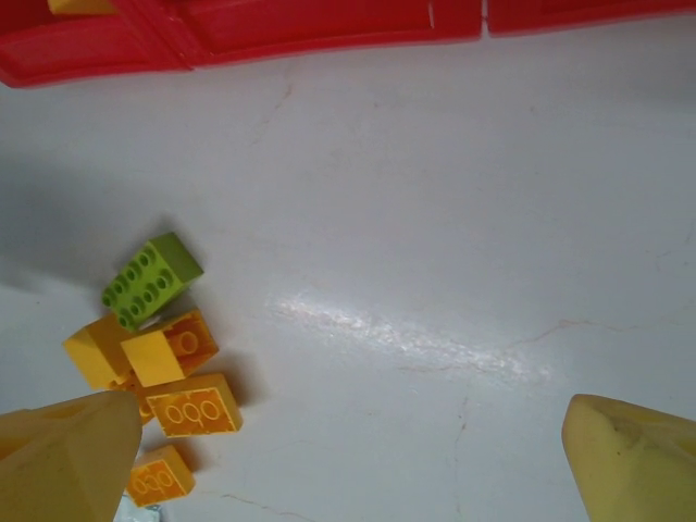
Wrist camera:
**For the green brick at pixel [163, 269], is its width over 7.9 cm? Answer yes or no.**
No

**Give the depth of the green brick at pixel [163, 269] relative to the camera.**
The range from the camera to the green brick at pixel [163, 269] is 238 mm.

